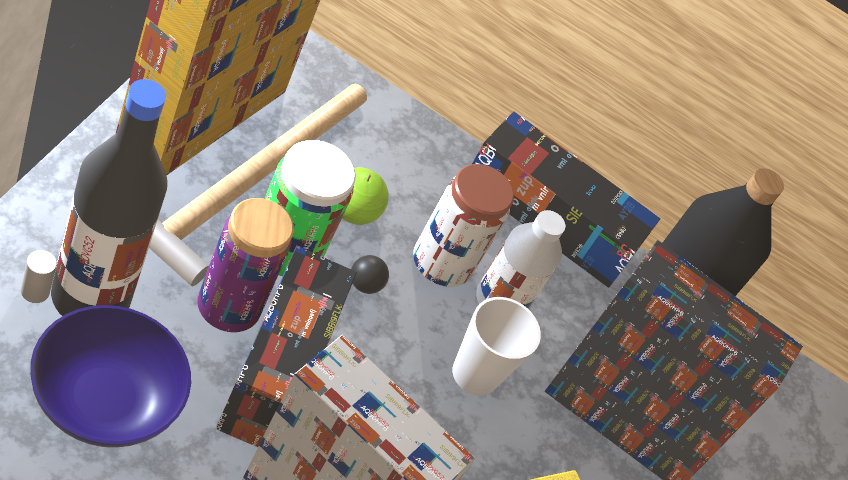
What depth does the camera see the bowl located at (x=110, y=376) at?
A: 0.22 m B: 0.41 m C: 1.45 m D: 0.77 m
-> C
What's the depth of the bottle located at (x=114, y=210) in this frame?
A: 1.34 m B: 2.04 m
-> A
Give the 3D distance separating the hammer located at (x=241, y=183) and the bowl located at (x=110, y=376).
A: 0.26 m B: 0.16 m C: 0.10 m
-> A
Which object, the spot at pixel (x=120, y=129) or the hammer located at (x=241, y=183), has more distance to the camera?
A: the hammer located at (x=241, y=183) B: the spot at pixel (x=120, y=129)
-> A
